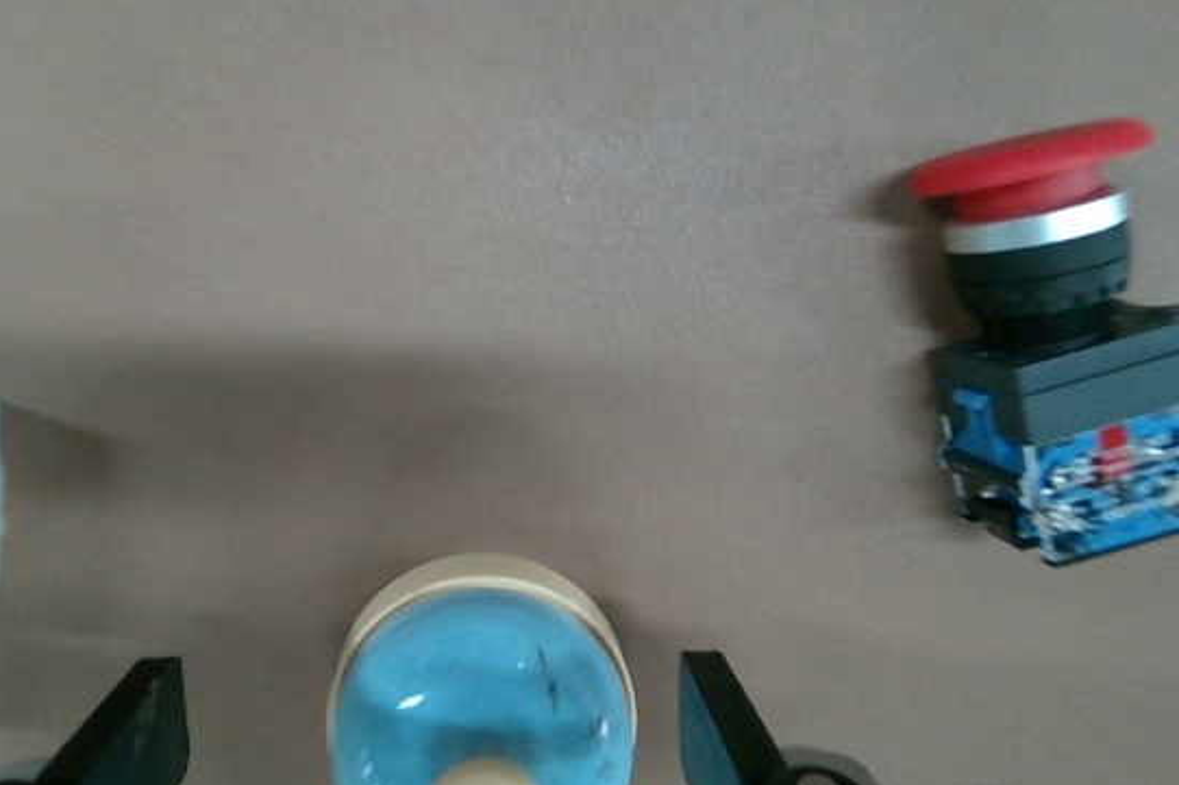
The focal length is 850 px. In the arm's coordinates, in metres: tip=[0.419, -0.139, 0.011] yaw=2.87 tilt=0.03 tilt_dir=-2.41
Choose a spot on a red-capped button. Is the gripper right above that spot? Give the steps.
Red-capped button: pixel (1036, 175)
Going straight down, the gripper lands at: (432, 670)
Gap right in the image ~ 0.106 m
Gap up in the image ~ 0.093 m
Image right, in the arm's axes = (cos(yaw), sin(yaw)) = (cos(2.87), sin(2.87)) = (-0.963, 0.268)
Image up, in the arm's axes = (-sin(yaw), cos(yaw)) = (-0.268, -0.963)
Move = gap right * image right + gap up * image up = 0.106 * (-0.963, 0.268) + 0.093 * (-0.268, -0.963) = (-0.127, -0.061) m
Target = tip + move = (0.419, -0.139) + (-0.127, -0.061) = (0.292, -0.200) m
Length of the move = sqrt((-0.127)**2 + (-0.061)**2) = 0.141 m
Lined up (within 0.02 m)? 0.141 >= 0.02, so no
